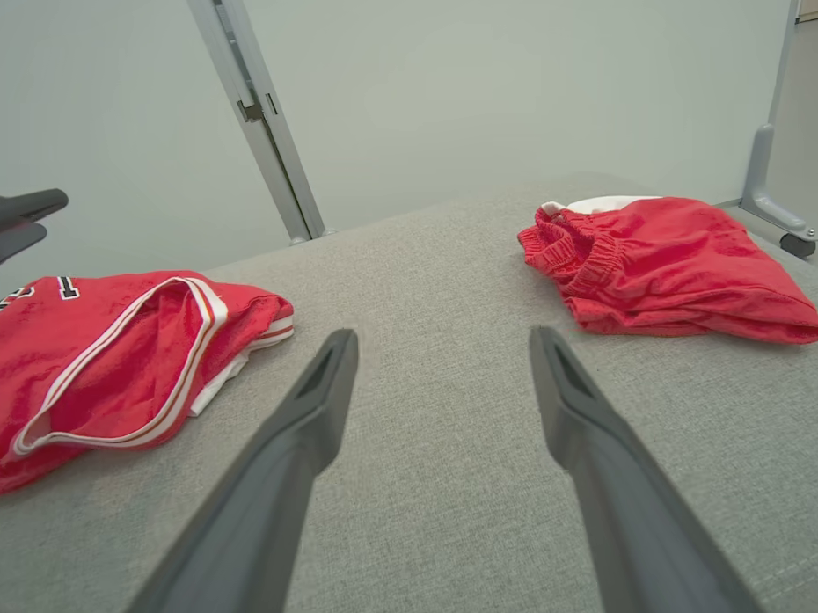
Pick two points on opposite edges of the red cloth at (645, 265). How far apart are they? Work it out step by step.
Actual size ≈ 16.8 cm
Opposite edges: (525, 259), (786, 273)
Size in the image = √((786 − 525)² + (273 − 259)²) = 261 px
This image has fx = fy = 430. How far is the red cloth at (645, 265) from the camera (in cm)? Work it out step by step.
Depth = focal length × actual size ÷ size in the image = 430 × 16.8 ÷ 261 = 27.7 cm
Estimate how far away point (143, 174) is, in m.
0.762
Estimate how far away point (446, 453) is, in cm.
24.9
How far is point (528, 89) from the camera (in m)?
0.804
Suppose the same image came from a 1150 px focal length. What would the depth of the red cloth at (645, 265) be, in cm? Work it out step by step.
Depth = focal length × actual size ÷ size in the image = 1150 × 16.8 ÷ 261 = 74.0 cm
